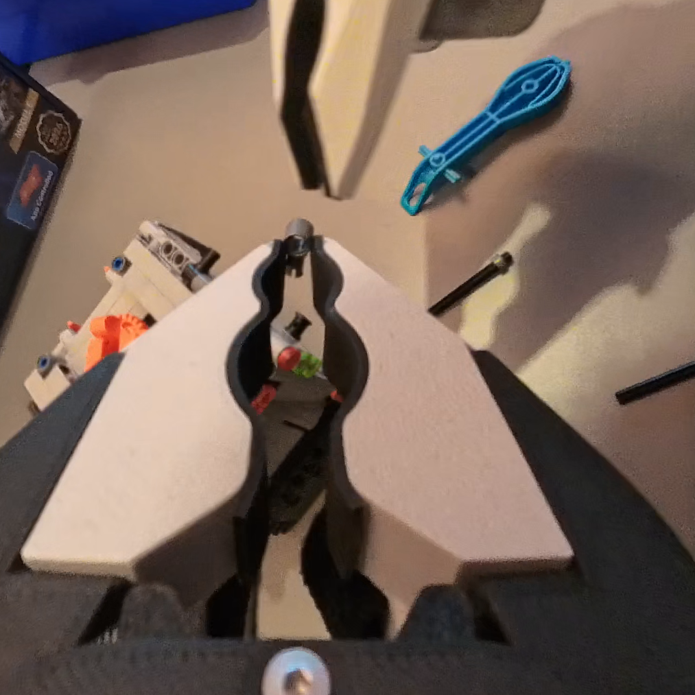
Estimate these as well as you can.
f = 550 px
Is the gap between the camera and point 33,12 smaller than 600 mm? Yes.
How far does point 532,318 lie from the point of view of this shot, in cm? Roughly 24.6 cm.
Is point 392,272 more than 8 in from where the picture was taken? Yes.
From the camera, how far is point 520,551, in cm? Roughly 6.8 cm.
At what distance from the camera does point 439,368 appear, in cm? Roughly 9.4 cm.
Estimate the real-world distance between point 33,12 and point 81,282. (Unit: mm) Roughly 215 mm.
